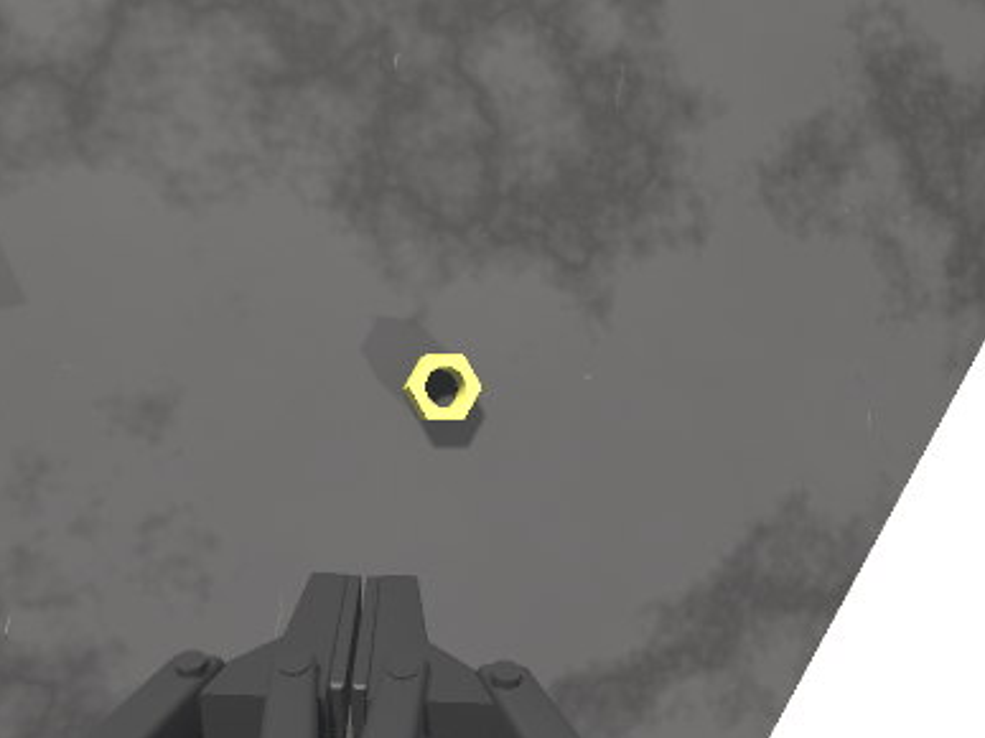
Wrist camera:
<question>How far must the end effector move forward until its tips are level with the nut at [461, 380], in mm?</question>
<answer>70 mm</answer>
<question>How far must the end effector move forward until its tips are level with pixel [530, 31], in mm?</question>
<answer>118 mm</answer>
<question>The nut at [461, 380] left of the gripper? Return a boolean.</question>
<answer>false</answer>
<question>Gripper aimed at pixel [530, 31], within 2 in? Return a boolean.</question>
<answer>false</answer>
